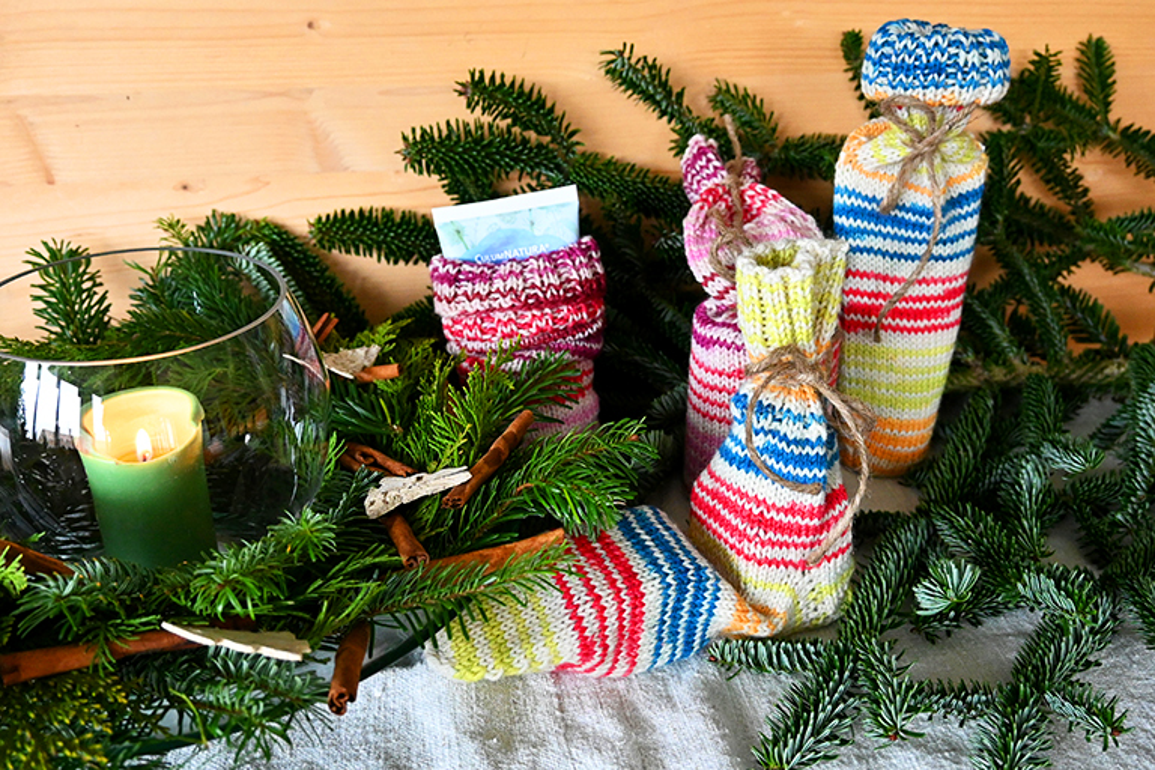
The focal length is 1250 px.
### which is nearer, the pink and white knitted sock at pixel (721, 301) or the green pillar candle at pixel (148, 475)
the green pillar candle

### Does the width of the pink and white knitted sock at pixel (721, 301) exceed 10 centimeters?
nope

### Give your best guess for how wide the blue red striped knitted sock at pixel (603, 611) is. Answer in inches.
about 3.0 inches

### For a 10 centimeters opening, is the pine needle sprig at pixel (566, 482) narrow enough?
yep

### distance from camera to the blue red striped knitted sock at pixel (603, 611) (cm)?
about 66.7 centimeters

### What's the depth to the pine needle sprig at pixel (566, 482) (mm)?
about 666 millimeters

